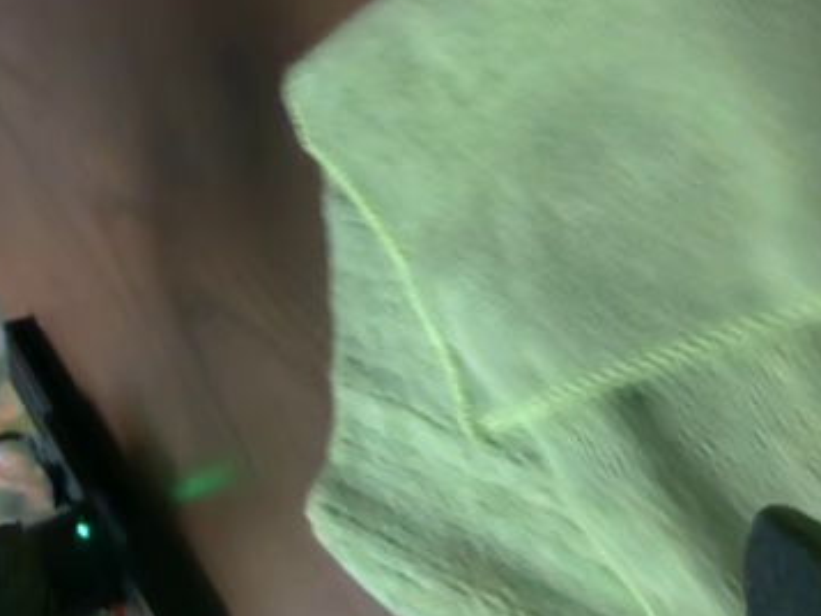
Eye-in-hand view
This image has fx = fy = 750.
what's the forward distance to the cloth at (709, 127) from the fingertips along the gripper's axis
Answer in a sentence.
I'd say 61 millimeters.
Tell me how to nudge the arm so it's aiming right at the cloth at (709, 127). Answer in a sentence.
Shift it 59 millimeters right and 44 millimeters up.
